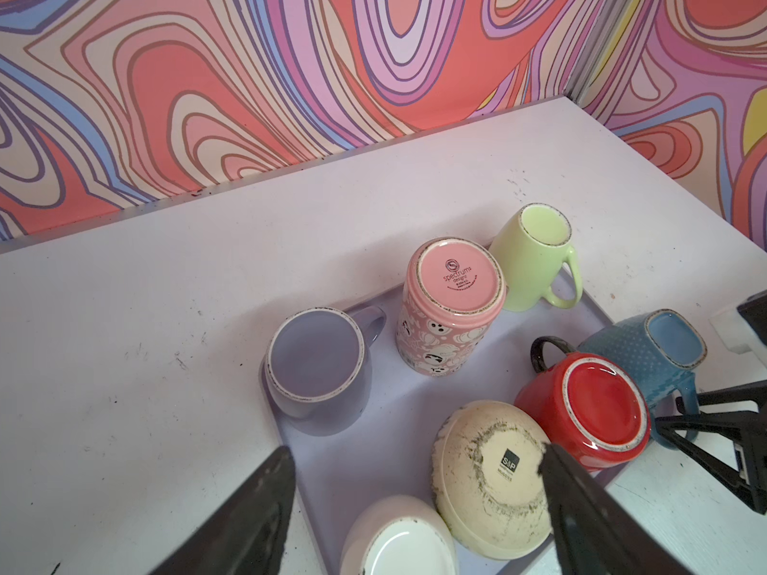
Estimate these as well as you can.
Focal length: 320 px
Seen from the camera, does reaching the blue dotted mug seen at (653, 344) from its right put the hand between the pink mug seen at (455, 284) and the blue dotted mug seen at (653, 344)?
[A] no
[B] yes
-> A
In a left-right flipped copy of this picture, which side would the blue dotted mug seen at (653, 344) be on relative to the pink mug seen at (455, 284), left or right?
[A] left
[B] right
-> A
